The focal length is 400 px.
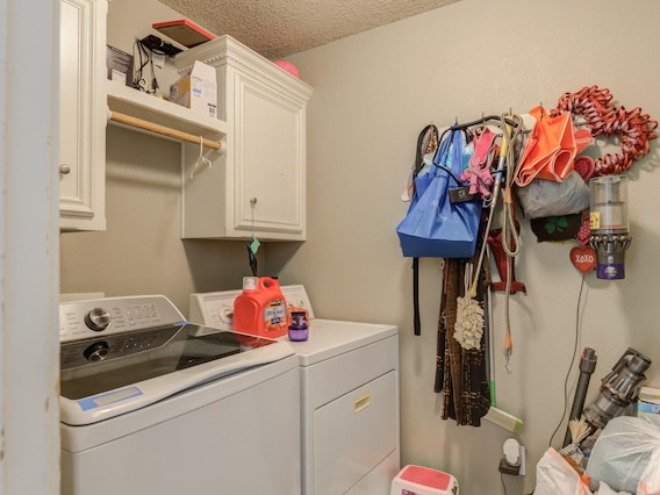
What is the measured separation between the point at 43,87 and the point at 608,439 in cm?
156

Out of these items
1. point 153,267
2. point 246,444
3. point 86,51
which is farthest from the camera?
point 153,267

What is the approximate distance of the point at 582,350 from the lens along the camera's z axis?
157cm

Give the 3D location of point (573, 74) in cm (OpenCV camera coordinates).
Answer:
(97, -69, 159)

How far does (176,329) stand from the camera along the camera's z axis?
1475 mm

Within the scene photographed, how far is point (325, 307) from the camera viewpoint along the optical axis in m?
2.20

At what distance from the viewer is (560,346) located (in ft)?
5.28

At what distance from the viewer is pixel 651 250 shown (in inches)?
57.1

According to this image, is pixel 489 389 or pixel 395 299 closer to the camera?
pixel 489 389

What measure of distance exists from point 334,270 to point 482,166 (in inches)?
37.2

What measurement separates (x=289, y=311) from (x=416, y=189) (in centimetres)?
76

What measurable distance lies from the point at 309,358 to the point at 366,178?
3.53 feet

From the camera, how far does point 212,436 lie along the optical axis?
0.94m

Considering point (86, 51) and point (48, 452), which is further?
point (86, 51)

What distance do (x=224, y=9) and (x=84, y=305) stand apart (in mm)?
1454

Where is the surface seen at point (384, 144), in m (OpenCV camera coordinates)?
(0.27, -0.52, 2.02)

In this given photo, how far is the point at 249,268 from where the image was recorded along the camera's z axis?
7.60 ft

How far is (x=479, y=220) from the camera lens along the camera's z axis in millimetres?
1590

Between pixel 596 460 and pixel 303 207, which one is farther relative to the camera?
pixel 303 207

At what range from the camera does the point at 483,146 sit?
159cm

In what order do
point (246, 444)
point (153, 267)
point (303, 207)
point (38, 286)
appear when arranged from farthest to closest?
point (303, 207) > point (153, 267) > point (246, 444) > point (38, 286)

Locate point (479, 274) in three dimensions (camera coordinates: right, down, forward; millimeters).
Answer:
(618, 113, 1661)

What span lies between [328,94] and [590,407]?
1867mm
